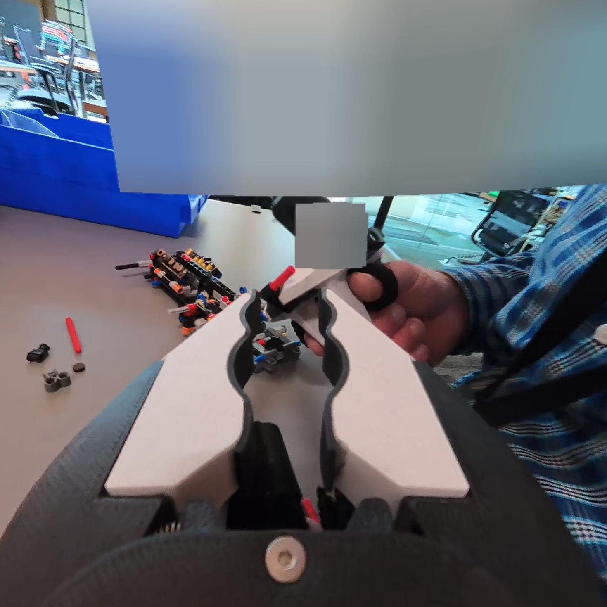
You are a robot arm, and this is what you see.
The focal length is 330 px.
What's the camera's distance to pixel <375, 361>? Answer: 9.3 cm.
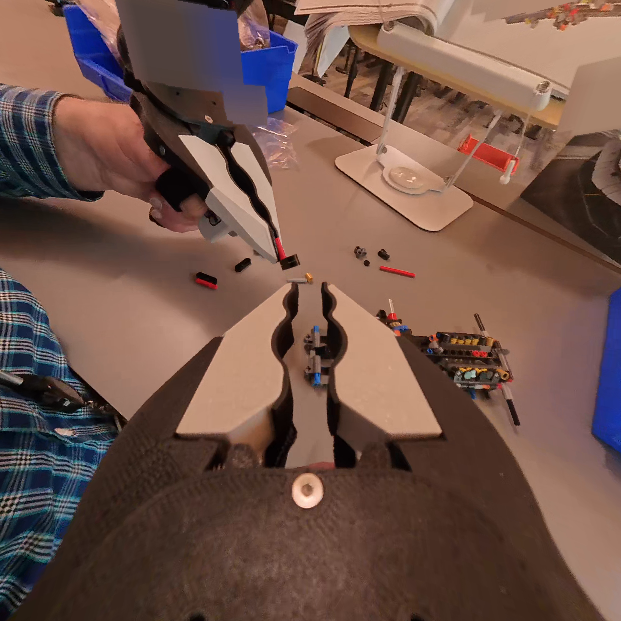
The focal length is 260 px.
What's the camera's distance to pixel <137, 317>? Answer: 25.0 cm.
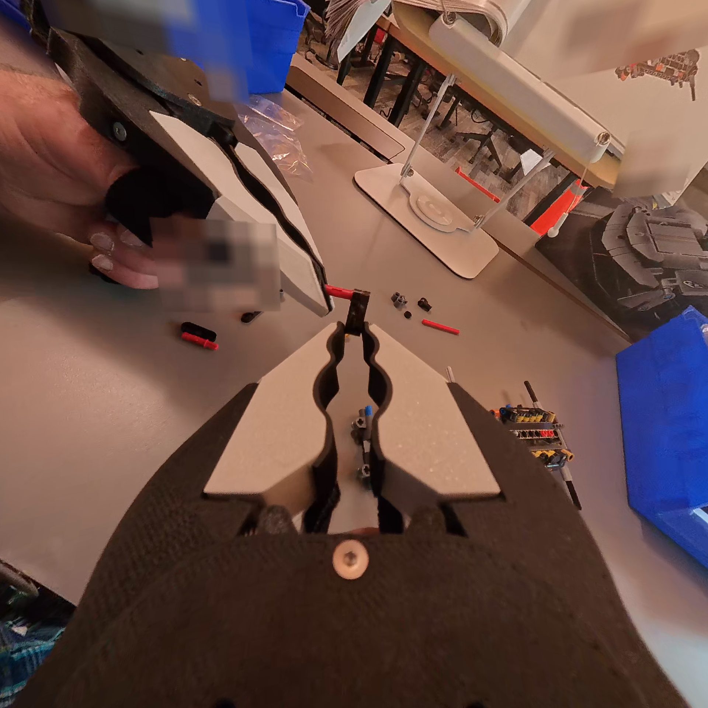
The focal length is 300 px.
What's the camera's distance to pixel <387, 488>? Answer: 7.3 cm.
